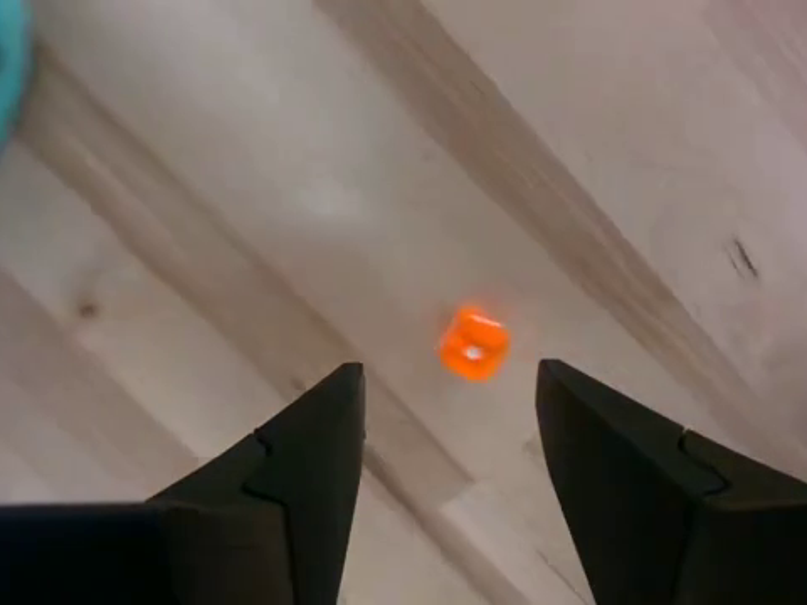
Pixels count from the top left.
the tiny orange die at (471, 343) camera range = 5.8 inches
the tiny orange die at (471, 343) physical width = 0.7 inches
